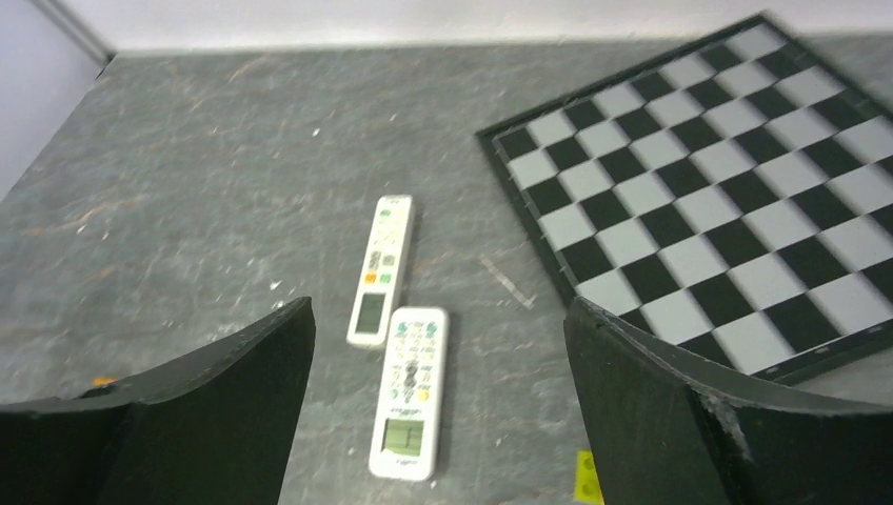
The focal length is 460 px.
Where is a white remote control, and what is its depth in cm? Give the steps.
Position in the image: (411, 394)
Opposite edges: (400, 479), (420, 307)
Span in the image = sqrt((420 - 400)^2 + (479 - 307)^2) = 173 px
Physical span: about 13.0 cm
Depth = focal length * physical span / span in the image = 460 * 13.0 / 173 = 34.6 cm
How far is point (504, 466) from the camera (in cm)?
33.1
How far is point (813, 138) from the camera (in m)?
0.375
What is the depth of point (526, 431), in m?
0.339
